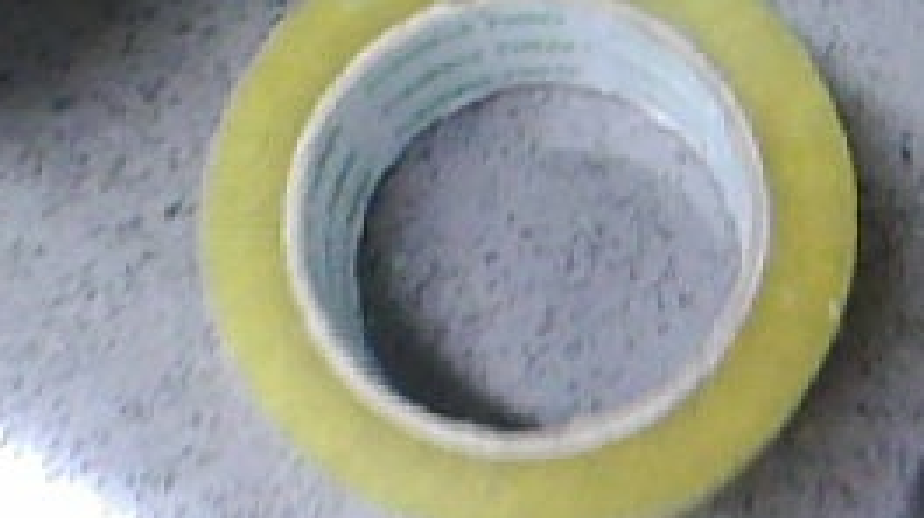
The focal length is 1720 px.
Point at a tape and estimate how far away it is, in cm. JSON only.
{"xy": [477, 8], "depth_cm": 30.2}
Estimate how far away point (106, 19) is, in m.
0.35
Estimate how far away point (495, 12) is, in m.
0.30
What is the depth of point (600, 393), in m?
0.33
